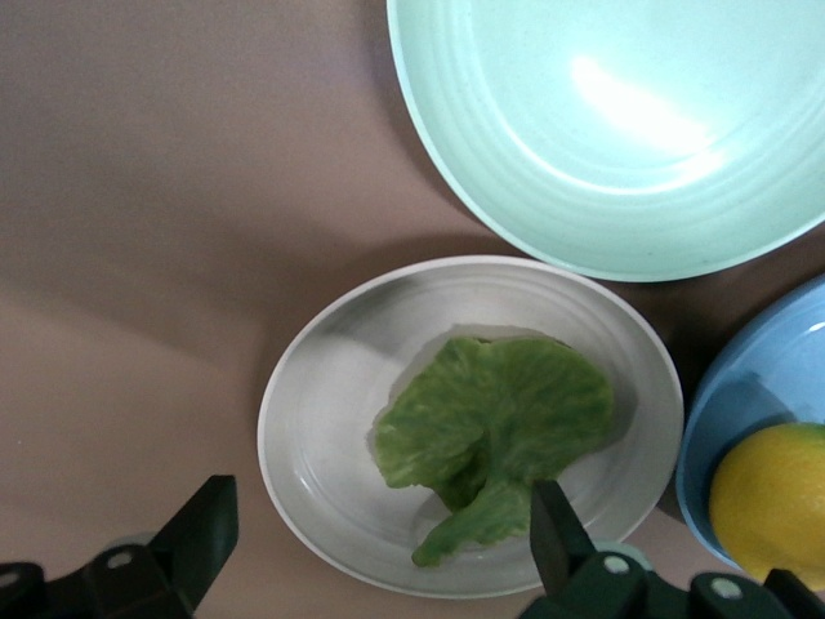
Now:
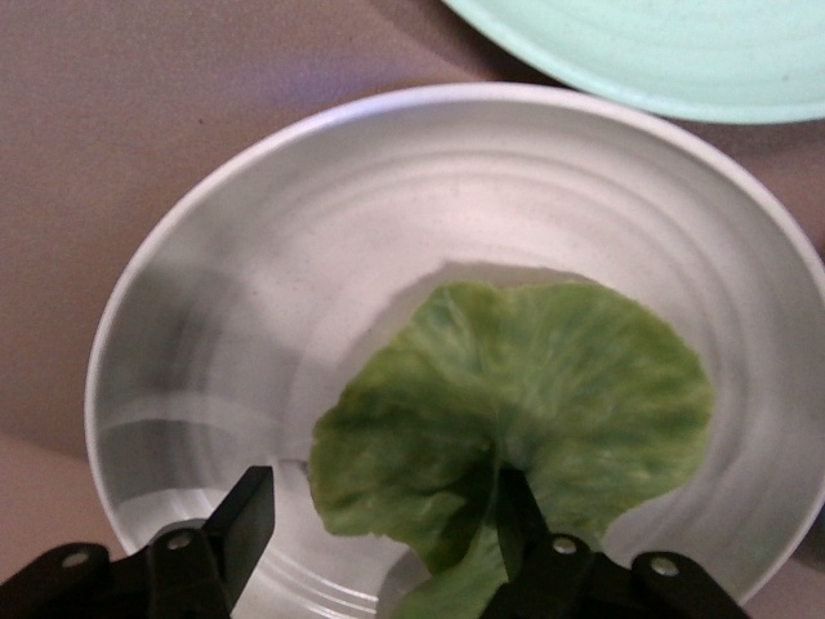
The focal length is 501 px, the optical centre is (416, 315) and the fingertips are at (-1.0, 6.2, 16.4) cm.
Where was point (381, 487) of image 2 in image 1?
[418, 458]
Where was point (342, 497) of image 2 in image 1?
[395, 464]
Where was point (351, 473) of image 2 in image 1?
[400, 450]
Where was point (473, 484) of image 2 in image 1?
[474, 454]
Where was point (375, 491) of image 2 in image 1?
[415, 460]
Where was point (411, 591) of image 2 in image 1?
[439, 524]
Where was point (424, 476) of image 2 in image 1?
[444, 450]
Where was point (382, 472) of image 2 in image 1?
[418, 449]
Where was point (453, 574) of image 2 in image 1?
[465, 512]
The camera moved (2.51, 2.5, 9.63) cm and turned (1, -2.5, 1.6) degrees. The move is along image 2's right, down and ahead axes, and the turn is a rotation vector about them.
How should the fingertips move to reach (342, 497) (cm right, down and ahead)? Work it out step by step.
Match in image 1: (395, 464)
Lens distortion: small
Without the rotation = (395, 464) rotated by (-1, 2.5, -1.6) degrees = (421, 474)
Shift in x = 421 − 342 = 79 px
Pixels from centre = 421 − 416 = 5 px
Depth = (focal length × move right − pixels from centre × move ahead) / shift = (501 × 2.51 − 5 × 9.63) / 79 = (1257.51 − 48.15) / 79 = 1209.36 / 79 = 15.3 cm
Right of the camera = (x − centre x) × depth / focal length = (342 − 416) × 15.3 / 501 = -2.3 cm
Down from the camera = (y − centre y) × depth / focal length = (497 − 315) × 15.3 / 501 = 5.6 cm
From the fingertips = (right, down, depth) − fingertips = (-2.3, 5.6, 15.3) − (-1.0, 6.2, 16.4) = (-1.3, -0.6, -1.1) cm
Would the fingertips close on that exact spot? yes
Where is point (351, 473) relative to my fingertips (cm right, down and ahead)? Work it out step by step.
Match in image 1: (400, 450)
Lens distortion: small
Without the rotation = (400, 450) rotated by (-1, 2.5, -1.6) degrees = (426, 459)
Shift in x = 426 − 351 = 75 px
Pixels from centre = 426 − 416 = 10 px
Depth = (focal length × move right − pixels from centre × move ahead) / shift = (501 × 2.51 − 10 × 9.63) / 75 = (1257.51 − 96.3) / 75 = 1161.21 / 75 = 15.5 cm
Right of the camera = (x − centre x) × depth / focal length = (351 − 416) × 15.5 / 501 = -2.0 cm
Down from the camera = (y − centre y) × depth / focal length = (473 − 315) × 15.5 / 501 = 4.9 cm
From the fingertips = (right, down, depth) − fingertips = (-2.0, 4.9, 15.5) − (-1.0, 6.2, 16.4) = (-1.0, -1.3, -0.9) cm
Would the fingertips close on that exact spot? maybe
